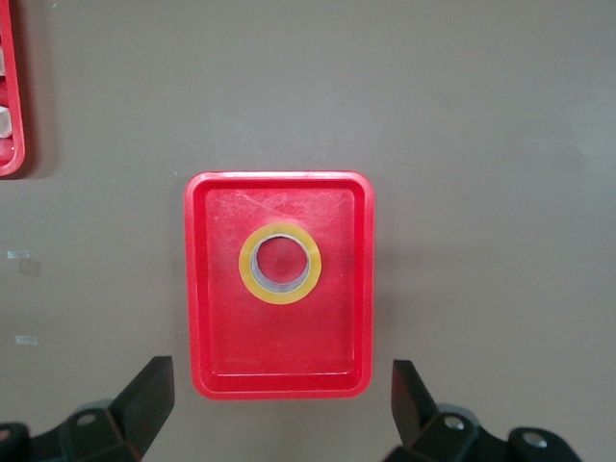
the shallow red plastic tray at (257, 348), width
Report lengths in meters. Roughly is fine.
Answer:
roughly 0.27 meters
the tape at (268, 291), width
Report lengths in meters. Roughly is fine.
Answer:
roughly 0.11 meters
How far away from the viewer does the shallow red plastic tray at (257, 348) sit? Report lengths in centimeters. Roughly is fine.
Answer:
roughly 57 centimeters
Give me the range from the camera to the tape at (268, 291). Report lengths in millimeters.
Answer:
roughly 511 millimeters
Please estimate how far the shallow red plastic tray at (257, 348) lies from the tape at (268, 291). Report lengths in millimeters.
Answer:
roughly 118 millimeters
